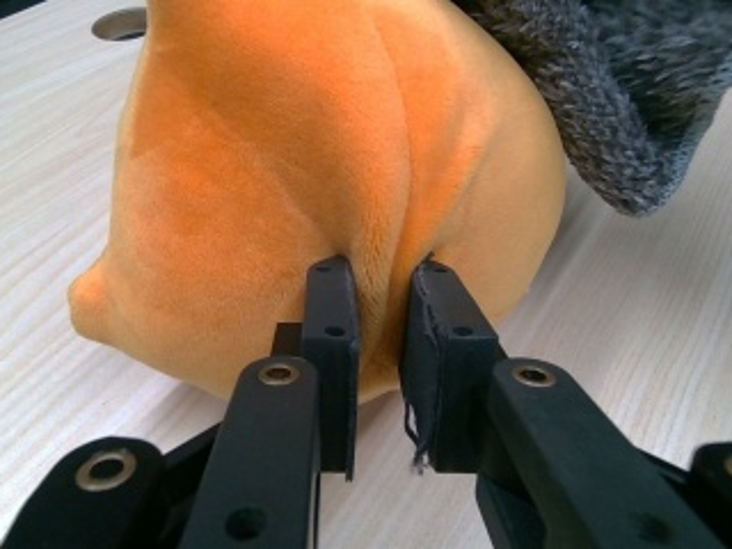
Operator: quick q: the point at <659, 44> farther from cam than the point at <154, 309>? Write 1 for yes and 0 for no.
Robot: 1
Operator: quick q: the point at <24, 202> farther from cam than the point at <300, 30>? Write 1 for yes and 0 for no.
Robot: 1
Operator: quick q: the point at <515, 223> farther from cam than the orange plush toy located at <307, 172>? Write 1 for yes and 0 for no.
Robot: 1
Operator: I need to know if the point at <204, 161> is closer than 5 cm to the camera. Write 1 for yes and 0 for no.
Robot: 0
